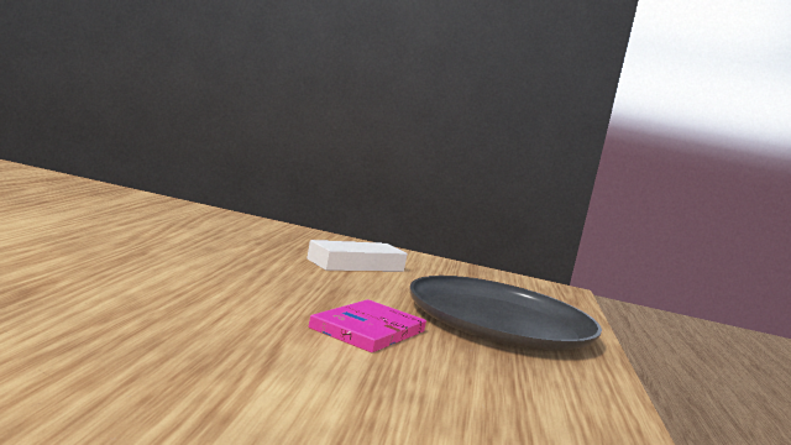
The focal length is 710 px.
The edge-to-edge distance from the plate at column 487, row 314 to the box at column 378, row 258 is 2.2 in.
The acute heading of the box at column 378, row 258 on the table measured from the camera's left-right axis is 36 deg.
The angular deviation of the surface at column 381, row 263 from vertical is 1 deg.
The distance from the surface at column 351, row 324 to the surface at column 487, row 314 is 5.5 in.
